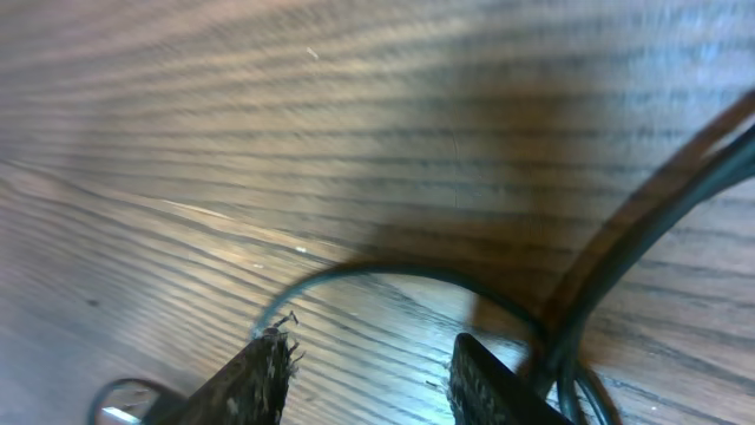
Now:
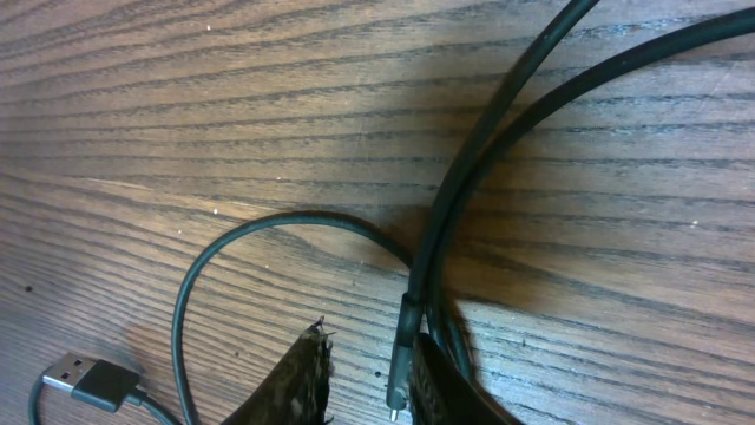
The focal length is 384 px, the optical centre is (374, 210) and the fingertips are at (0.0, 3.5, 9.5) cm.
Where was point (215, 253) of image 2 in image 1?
[297, 293]
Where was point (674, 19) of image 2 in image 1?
out of view
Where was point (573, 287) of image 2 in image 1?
[742, 385]
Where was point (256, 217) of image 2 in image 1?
[349, 261]
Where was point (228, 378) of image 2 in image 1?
[297, 422]
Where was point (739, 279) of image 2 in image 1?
out of view
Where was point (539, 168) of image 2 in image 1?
[710, 243]
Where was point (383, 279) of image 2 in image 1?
[492, 344]
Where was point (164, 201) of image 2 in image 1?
[244, 232]
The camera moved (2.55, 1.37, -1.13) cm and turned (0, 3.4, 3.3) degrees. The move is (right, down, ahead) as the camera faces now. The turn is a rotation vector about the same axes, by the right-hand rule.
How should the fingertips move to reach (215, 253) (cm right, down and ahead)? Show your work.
In image 1: (297, 293)
Lens distortion: small
With the camera's turn undone = (297, 293) rotated by (0, -3.4, -3.3) degrees = (278, 299)
Disparity in x = 278 − 215 = 63 px
Pixels from centre = 278 − 374 = -96 px
Depth = (focal length × move right − pixels from centre × move ahead) / disparity = (384 × 2.55 − (-96) × (-1.13)) / 63 = (979.2 − 108.48) / 63 = 870.72 / 63 = 13.8 cm
Right of the camera = (x − centre x) × depth / focal length = (215 − 374) × 13.8 / 384 = -5.7 cm
Down from the camera = (y − centre y) × depth / focal length = (253 − 210) × 13.8 / 384 = 1.5 cm
Offset = (right, down, depth) − fingertips = (-5.7, 1.5, 13.8) − (0.0, 3.5, 9.5) = (-5.7, -2.0, 4.3) cm
Between the fingers? no
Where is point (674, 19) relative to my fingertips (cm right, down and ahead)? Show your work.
In image 1: out of view, so can't triangulate
Depth ≈ 8.1 cm
Right of the camera = (x − centre x) × depth / focal length = (674 − 374) × 8.1 / 384 = 6.3 cm
Down from the camera = (y − centre y) × depth / focal length = (19 − 210) × 8.1 / 384 = -4.0 cm
Offset = (right, down, depth) − fingertips = (6.3, -4.0, 8.1) − (0.0, 3.5, 9.5) = (6.3, -7.5, -1.4) cm
Between the fingers? no
